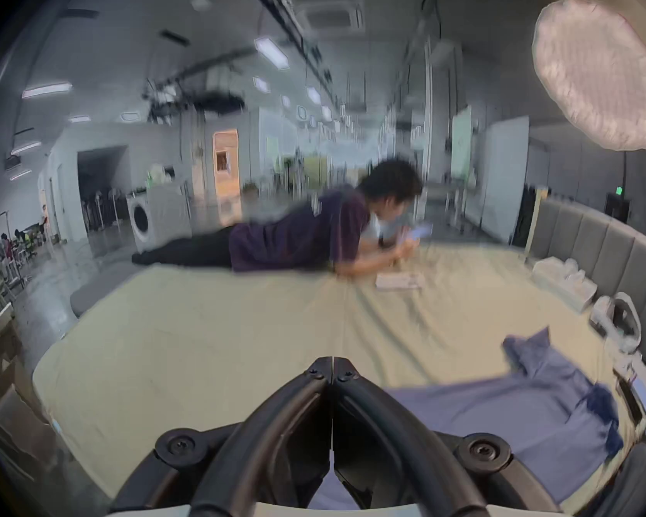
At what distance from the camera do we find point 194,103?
4699 millimetres

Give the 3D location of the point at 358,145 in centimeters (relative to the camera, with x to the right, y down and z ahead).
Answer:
(108.5, -358.5, 630.7)

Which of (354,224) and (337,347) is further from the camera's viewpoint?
(354,224)

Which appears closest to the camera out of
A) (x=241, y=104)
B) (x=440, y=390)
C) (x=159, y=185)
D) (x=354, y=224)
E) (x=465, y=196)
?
(x=440, y=390)

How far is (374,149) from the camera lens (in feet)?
20.745

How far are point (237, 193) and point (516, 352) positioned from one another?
302.73 inches

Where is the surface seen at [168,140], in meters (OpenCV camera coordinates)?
(-5.063, -3.804, 5.306)

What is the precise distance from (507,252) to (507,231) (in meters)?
2.057

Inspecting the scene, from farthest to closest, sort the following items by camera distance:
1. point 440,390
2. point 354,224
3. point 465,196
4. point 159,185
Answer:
point 465,196 → point 159,185 → point 354,224 → point 440,390

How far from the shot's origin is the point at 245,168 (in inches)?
257.89

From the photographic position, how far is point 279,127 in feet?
20.345

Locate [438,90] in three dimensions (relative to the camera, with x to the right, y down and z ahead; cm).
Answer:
(293.4, -447.4, 411.6)

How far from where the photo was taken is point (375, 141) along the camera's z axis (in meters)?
6.258

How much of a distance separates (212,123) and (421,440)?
835.3 centimetres

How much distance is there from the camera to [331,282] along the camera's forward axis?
26.32 inches

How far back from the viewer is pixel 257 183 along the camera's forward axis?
6700 millimetres

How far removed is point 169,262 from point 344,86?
732.6 centimetres

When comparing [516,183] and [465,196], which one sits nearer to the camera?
[516,183]

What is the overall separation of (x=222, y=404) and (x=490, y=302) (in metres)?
0.708

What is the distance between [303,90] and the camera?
222.60 inches

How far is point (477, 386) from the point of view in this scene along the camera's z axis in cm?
28.3

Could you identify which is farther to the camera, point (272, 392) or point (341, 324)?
point (341, 324)

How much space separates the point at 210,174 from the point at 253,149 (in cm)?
174.9
